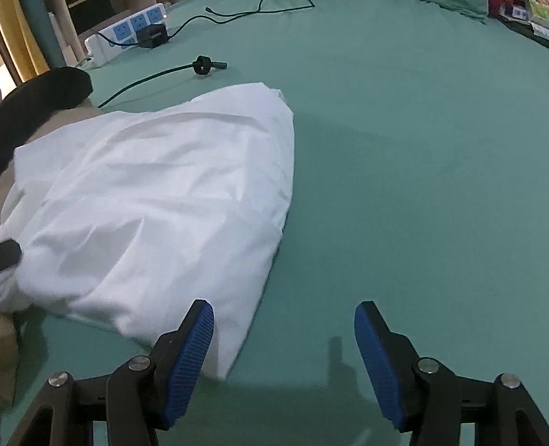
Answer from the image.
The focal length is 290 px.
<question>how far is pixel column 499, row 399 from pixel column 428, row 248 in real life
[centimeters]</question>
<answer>Roughly 14.2 centimeters</answer>
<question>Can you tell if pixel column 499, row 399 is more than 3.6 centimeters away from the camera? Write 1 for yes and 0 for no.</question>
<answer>1</answer>
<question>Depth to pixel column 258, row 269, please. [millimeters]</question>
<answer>Roughly 156 millimeters</answer>
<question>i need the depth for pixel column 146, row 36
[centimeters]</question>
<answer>Roughly 43.7 centimeters</answer>
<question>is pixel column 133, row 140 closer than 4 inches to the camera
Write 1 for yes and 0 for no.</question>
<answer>0</answer>
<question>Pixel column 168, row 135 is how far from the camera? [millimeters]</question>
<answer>Roughly 179 millimeters</answer>
